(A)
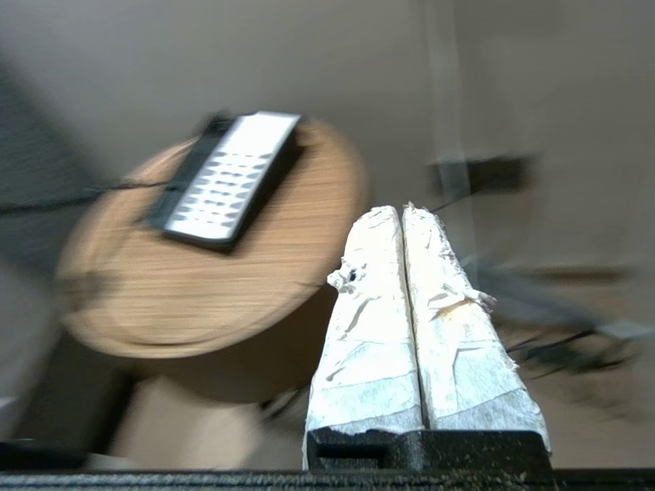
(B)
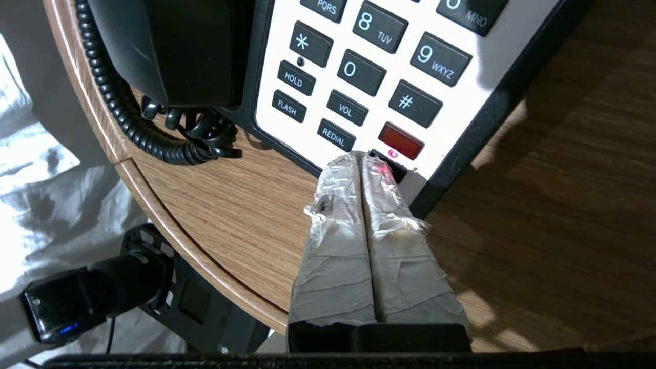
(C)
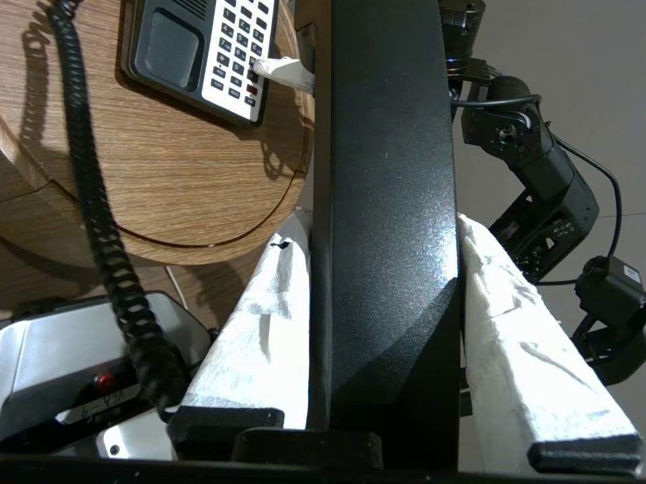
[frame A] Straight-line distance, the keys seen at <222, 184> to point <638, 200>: 0.729 m.
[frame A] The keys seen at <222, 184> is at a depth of 0.549 m.
